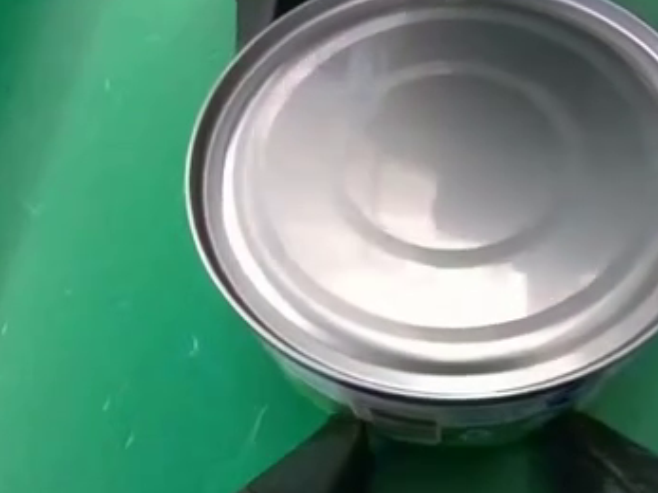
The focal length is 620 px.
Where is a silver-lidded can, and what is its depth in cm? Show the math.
Position in the image: (463, 182)
Endpoints: (272, 346), (640, 23)
Apparent span = √((640 - 272)² + (346 - 23)²) = 490 px
True span ≈ 7.5 cm
Distance from the camera = focal length × true span / apparent span = 620 × 7.5 / 490 = 9.5 cm
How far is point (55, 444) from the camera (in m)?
0.11
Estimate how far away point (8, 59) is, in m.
0.16
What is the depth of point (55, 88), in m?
0.15
